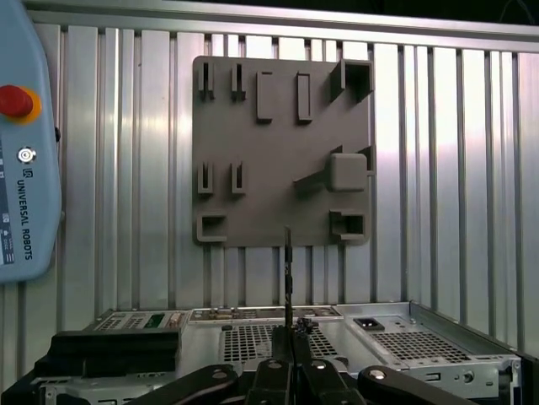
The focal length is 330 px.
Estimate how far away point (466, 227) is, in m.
0.418
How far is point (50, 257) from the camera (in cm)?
33.5
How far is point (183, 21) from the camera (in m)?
0.383
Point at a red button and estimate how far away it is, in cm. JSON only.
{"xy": [15, 101], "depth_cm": 30.9}
